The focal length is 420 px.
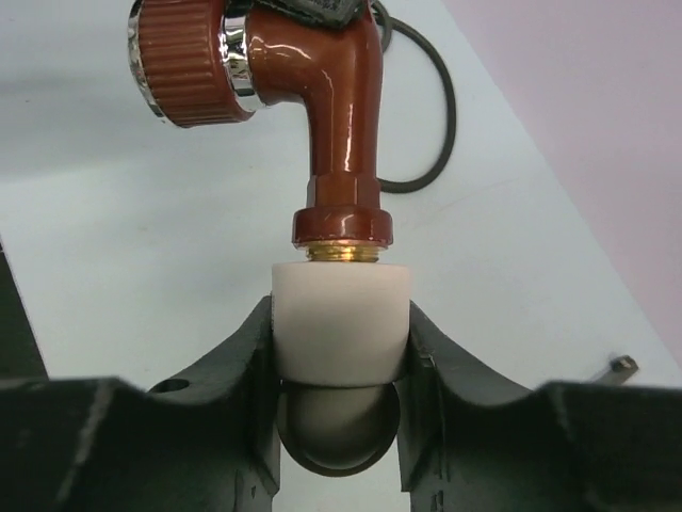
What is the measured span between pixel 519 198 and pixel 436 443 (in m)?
0.584

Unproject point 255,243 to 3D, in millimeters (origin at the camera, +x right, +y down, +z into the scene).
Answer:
(-85, -14, 394)

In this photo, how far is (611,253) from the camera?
629 millimetres

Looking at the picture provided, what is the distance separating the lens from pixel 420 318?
0.389 feet

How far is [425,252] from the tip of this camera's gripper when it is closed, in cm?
34.4

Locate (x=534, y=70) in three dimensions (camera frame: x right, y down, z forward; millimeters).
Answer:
(291, -290, 637)

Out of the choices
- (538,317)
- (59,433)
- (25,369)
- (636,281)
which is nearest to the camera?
(59,433)

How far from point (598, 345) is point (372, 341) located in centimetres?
55.3

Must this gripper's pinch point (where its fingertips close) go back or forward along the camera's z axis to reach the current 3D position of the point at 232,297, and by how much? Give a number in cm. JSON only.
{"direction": "forward", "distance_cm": 21.6}

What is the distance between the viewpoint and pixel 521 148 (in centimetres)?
64.7

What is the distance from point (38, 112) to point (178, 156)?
11.7cm

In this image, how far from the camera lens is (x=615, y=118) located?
1.869ft

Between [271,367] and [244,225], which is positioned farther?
[244,225]

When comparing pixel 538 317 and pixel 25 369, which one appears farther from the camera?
pixel 538 317

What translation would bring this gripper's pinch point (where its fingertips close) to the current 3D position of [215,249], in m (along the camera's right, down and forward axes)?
(-0.116, -0.026, 0.226)

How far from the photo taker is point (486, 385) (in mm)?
73

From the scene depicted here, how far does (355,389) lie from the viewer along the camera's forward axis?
0.106 m

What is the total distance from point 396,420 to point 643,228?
2.065ft

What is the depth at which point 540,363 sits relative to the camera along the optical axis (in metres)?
0.487

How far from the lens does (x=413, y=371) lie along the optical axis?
0.317ft

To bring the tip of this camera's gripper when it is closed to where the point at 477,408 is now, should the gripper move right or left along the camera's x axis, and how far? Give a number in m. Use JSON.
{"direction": "right", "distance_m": 0.017}

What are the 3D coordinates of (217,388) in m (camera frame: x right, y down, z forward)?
(-0.022, 0.022, 0.071)

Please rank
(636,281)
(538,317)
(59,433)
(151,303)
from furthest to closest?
(636,281)
(538,317)
(151,303)
(59,433)

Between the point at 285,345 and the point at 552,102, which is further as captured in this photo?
the point at 552,102

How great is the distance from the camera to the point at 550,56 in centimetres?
61.1

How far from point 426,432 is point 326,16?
0.333ft

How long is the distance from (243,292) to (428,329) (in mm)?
285
